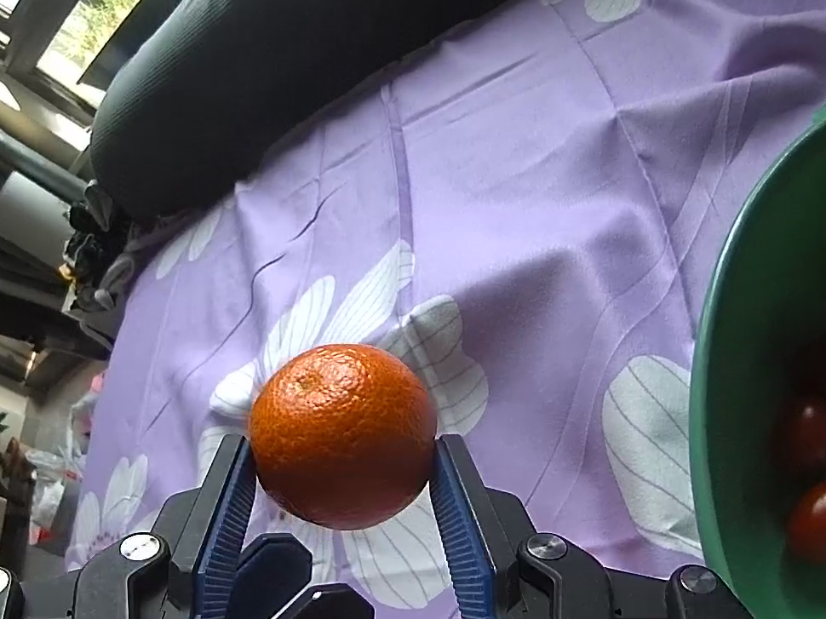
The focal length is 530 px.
Can you confirm whether the fruit at (345,422) is narrower than 0.029 meters?
[1] Yes
[2] No
2
In this wrist-camera shot, is the purple flowered cloth at (515,215) to the right or the left of the fruit at (345,422)?
[1] right
[2] left
1
Where is the purple flowered cloth at (515,215) vertically in the frame compared to the fruit at (345,422), up or down?
[1] down
[2] up
2
versus the purple flowered cloth at (515,215), is the fruit at (345,422) farther or closer in camera depth?
[1] farther
[2] closer
2
